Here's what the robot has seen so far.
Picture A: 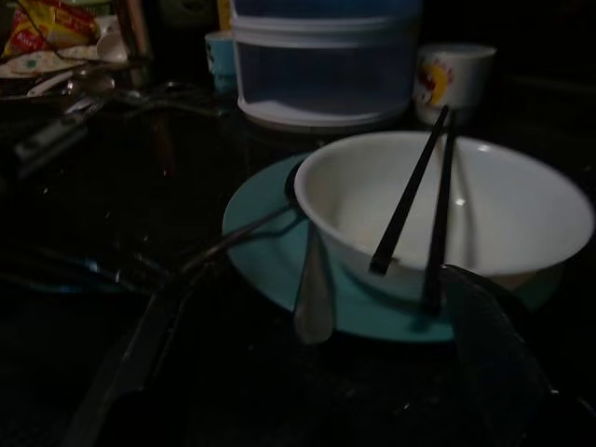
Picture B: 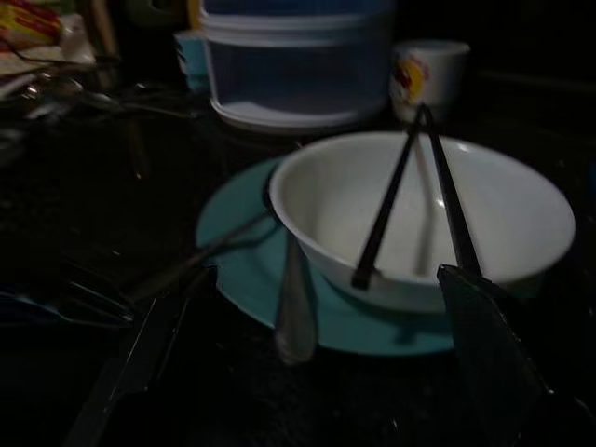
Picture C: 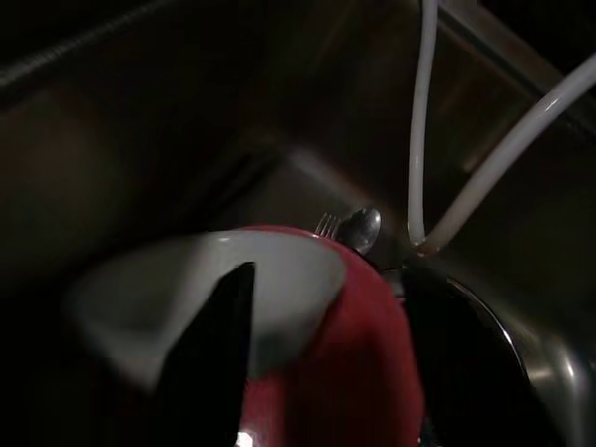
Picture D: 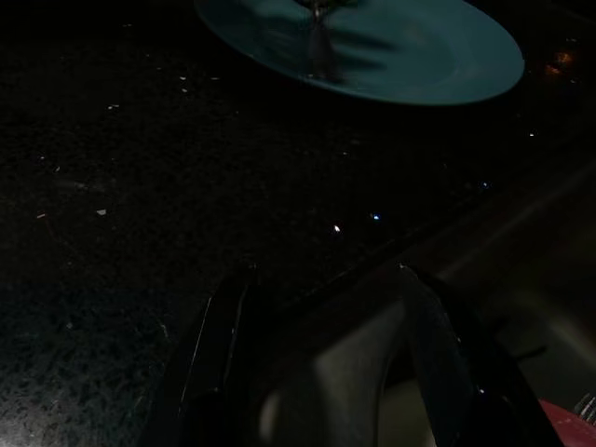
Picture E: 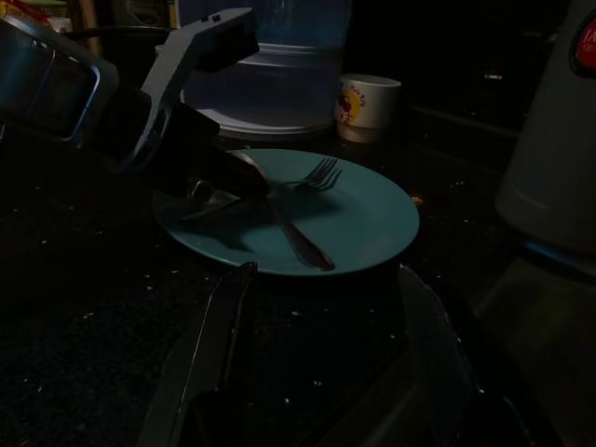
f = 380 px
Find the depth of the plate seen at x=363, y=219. about 32.6 centimeters
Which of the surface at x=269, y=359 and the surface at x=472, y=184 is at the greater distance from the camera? the surface at x=472, y=184
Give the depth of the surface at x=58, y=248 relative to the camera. about 25.5 centimeters
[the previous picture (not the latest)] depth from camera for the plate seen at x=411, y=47 about 25.8 centimeters
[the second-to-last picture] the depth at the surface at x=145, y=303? about 10.8 centimeters
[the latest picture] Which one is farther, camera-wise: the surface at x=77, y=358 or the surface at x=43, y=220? the surface at x=43, y=220
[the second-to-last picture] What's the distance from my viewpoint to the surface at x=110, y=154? about 14.4 centimeters
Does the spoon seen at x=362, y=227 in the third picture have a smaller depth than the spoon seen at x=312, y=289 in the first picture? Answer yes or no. no
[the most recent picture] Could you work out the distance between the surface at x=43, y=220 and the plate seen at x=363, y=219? about 25.5 centimeters
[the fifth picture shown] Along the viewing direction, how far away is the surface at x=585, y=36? about 27.9 centimeters
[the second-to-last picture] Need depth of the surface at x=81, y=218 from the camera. about 12.2 centimeters
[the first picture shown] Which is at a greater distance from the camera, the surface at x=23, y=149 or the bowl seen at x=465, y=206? the bowl seen at x=465, y=206
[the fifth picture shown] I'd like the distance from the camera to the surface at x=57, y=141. about 21.0 centimeters
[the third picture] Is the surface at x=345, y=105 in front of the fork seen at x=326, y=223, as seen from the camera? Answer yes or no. yes
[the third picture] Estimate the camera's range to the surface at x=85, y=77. about 14.0 centimeters
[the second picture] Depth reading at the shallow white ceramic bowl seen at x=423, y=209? about 27.3 centimeters
